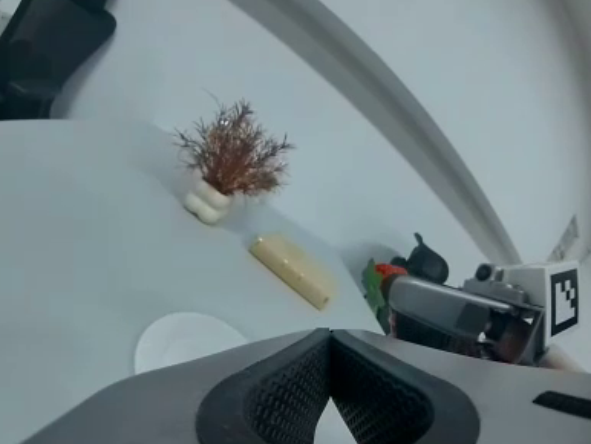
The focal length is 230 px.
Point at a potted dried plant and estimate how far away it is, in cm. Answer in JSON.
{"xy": [231, 155], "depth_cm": 43.4}
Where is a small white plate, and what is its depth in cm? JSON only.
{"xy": [181, 337], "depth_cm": 21.9}
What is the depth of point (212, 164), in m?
0.446
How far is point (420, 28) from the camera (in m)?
0.735
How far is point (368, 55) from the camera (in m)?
0.782
